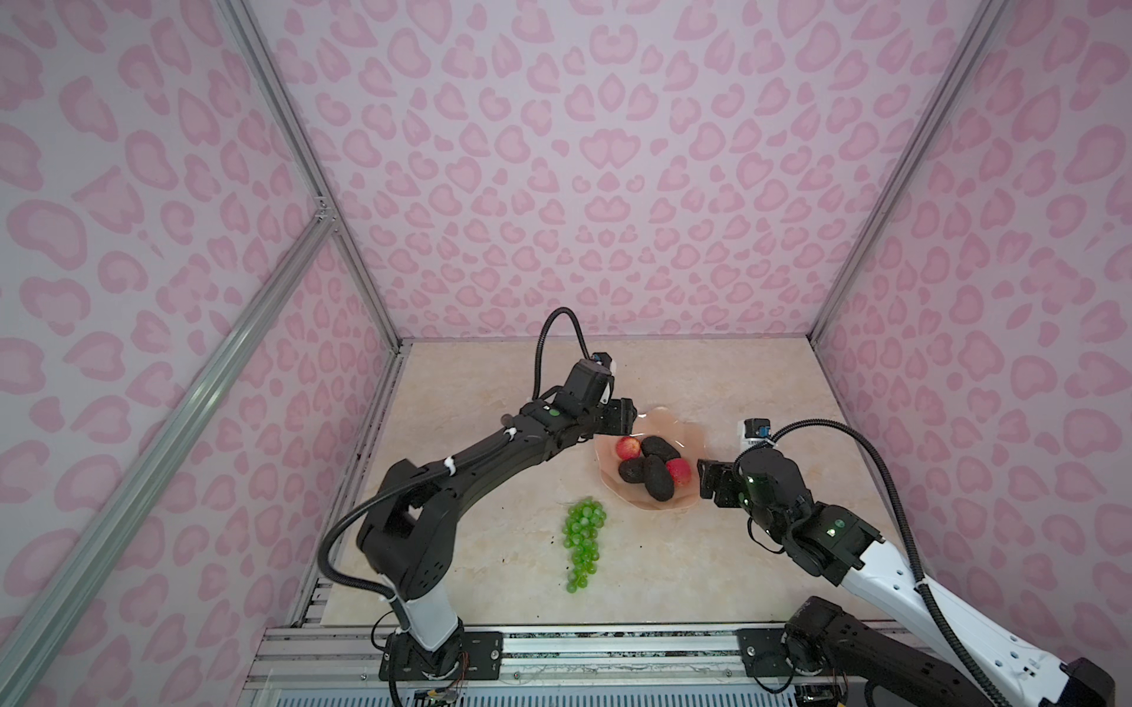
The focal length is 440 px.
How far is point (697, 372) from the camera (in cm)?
115.7
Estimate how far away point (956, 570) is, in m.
0.82
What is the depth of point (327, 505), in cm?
97.5
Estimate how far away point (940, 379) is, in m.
0.85
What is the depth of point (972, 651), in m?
0.43
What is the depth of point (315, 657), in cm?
76.1
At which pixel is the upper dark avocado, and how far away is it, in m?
(631, 470), 0.916 m
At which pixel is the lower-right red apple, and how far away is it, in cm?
(681, 472), 90.0 cm
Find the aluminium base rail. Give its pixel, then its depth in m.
(717, 655), 0.758 m
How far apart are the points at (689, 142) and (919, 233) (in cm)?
49.9
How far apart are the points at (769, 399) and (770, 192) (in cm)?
48.3
